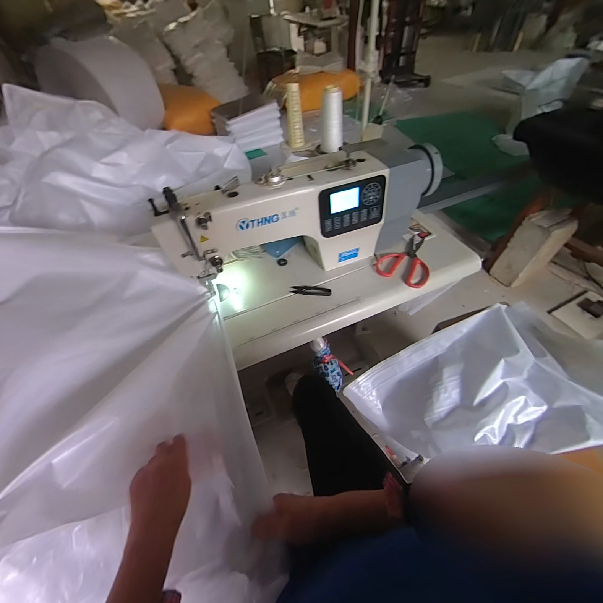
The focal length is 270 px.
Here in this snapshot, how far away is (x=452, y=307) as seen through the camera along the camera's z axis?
1566 millimetres

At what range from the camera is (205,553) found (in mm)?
402

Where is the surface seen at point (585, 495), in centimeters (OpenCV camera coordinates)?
(60.0, 40.9, 56.9)

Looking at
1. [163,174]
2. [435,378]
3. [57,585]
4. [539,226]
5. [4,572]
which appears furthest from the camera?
[539,226]

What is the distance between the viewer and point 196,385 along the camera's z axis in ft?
1.704

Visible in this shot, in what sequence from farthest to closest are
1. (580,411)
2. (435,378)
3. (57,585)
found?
(435,378)
(580,411)
(57,585)

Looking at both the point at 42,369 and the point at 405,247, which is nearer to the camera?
the point at 42,369

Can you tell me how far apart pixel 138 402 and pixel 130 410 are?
16 mm

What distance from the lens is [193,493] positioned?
44.0 centimetres

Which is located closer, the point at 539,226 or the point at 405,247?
the point at 405,247

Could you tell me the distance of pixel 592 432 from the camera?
21.92 inches

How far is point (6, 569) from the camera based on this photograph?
389mm

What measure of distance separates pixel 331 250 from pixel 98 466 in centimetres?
56.8

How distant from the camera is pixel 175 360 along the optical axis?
1.702 feet

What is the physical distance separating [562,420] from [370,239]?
57.8cm

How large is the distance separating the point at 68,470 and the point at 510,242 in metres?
1.902

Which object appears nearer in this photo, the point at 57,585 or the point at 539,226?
the point at 57,585

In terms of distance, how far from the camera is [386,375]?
823 mm

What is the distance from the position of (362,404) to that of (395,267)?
0.434 meters

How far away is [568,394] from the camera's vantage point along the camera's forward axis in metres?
0.573

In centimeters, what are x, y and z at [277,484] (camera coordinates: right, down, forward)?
(-9.3, 70.9, 104.5)

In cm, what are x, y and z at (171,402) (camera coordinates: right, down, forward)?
(-23.6, 18.3, 48.8)

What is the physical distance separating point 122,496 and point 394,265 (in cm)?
68.0
